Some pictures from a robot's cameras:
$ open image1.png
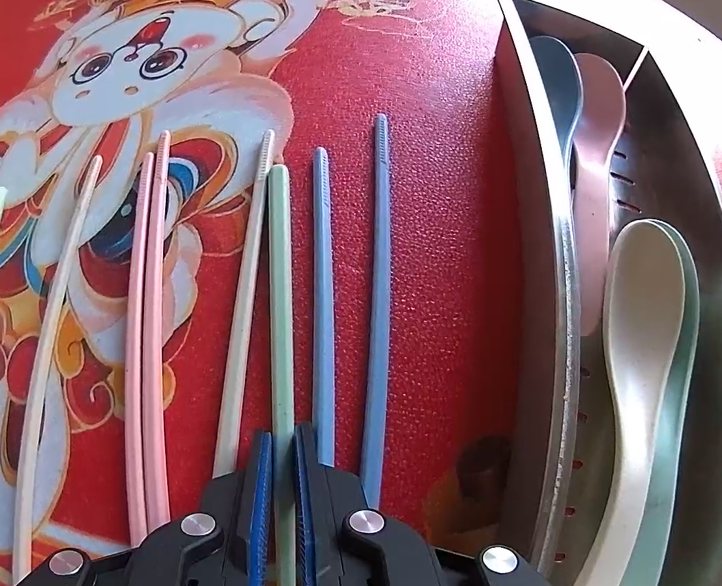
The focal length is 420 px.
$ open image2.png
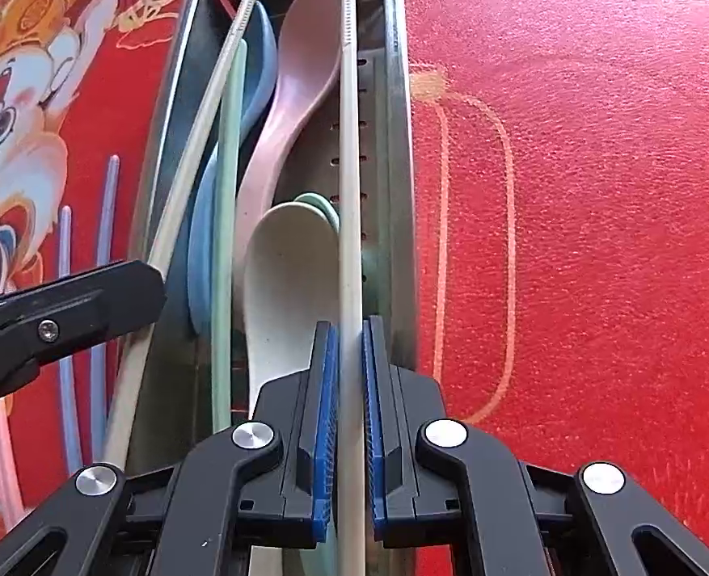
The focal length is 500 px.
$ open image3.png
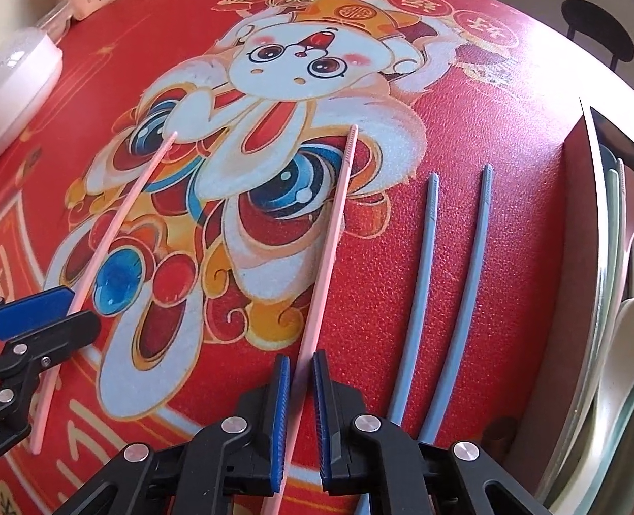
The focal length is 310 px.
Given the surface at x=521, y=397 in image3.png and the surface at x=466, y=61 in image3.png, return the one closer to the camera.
The surface at x=521, y=397 in image3.png is closer.
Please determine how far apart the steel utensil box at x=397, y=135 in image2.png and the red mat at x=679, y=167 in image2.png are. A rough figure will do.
They're about 0.12 m apart.
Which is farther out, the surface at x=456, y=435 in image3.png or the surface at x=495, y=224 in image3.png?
I think the surface at x=495, y=224 in image3.png.
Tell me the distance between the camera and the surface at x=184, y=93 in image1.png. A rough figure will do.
Close to 0.18 m.
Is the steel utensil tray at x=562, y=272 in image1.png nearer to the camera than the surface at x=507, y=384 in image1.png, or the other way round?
The steel utensil tray at x=562, y=272 in image1.png, by the look of it.
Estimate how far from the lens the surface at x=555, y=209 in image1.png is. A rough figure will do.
Roughly 0.11 m.
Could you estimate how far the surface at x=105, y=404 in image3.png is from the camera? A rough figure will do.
Its depth is about 0.12 m.
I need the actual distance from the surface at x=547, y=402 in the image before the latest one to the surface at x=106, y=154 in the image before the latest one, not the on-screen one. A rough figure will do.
I'd say 0.23 m.
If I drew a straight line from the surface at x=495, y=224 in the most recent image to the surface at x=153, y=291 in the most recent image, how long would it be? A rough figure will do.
About 0.18 m, straight-line.
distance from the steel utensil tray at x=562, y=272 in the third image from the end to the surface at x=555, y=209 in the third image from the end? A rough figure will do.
Somewhere around 0.02 m.
